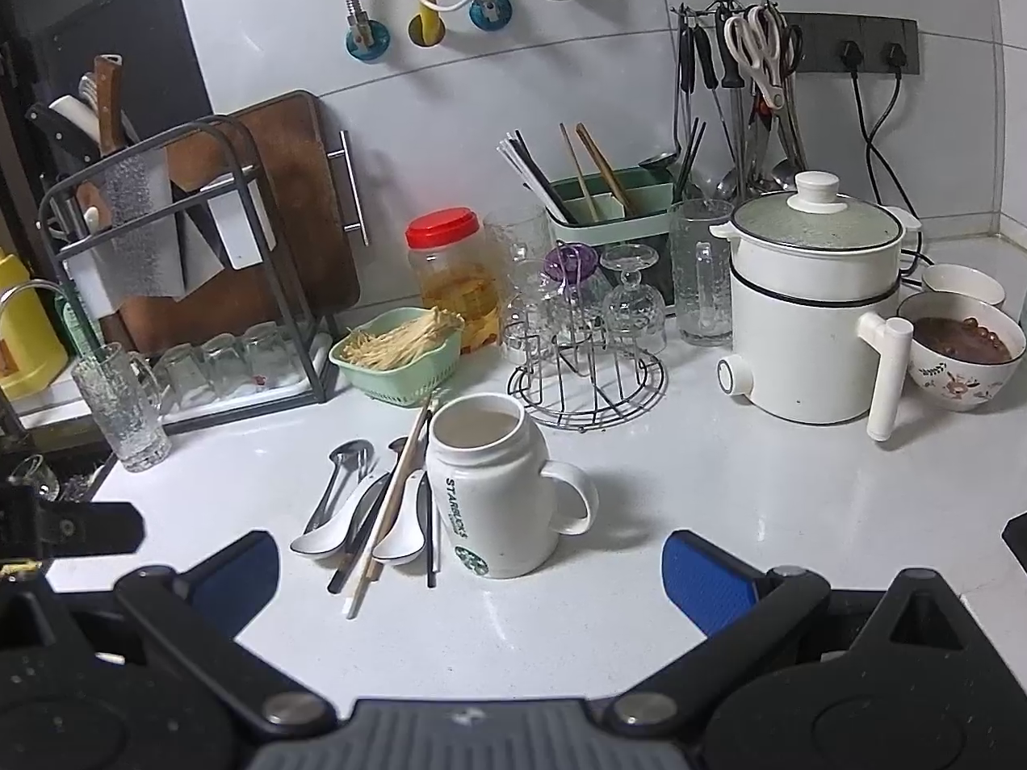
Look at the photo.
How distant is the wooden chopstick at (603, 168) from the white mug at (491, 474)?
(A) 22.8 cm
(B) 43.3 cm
(B)
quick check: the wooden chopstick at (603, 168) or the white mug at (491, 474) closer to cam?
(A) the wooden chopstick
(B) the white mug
(B)
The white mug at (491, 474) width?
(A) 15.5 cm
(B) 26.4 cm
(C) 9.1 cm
(C)
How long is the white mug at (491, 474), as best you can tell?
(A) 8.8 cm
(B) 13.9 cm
(B)
